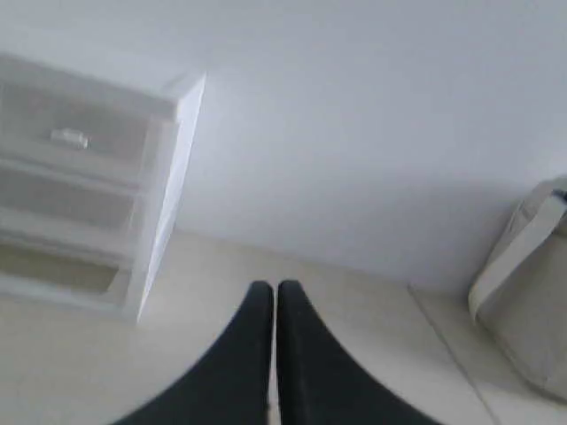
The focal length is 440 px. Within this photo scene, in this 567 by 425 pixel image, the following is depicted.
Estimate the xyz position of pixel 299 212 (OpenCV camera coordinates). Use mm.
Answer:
(26, 28, 657)

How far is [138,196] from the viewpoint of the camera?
16.63 inches

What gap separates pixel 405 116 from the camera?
611mm

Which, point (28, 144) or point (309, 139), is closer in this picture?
point (28, 144)

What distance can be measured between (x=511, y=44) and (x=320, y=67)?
255mm

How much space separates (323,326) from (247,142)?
0.535m

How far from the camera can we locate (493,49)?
584 mm

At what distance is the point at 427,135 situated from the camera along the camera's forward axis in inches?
24.52

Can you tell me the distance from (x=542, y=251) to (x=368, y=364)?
0.258 m

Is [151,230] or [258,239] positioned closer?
[151,230]

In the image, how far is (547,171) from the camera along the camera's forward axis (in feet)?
2.145

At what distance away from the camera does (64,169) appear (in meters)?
0.410

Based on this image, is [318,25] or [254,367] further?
[318,25]

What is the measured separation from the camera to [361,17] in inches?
22.09

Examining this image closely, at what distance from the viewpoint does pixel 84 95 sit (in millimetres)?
381

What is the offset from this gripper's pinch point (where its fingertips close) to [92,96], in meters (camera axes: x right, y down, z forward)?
(-0.164, -0.118, 0.262)

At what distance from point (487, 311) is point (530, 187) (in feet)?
0.655

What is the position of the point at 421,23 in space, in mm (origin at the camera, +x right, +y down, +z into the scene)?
(179, -221, 567)

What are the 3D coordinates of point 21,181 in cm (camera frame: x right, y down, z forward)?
(-24.4, -1.2, 41.3)

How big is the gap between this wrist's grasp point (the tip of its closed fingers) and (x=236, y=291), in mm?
436

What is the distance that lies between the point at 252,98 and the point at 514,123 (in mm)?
372

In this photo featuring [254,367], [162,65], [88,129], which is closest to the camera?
[254,367]

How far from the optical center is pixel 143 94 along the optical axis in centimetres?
38.1

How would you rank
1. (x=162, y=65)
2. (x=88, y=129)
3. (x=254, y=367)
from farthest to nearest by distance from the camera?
(x=162, y=65) → (x=88, y=129) → (x=254, y=367)

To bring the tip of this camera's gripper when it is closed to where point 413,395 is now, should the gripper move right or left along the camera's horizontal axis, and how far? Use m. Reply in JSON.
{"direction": "right", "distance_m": 0.138}

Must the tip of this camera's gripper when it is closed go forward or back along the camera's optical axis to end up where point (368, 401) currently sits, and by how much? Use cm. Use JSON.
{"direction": "back", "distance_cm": 5.5}

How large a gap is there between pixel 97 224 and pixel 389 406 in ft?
1.384
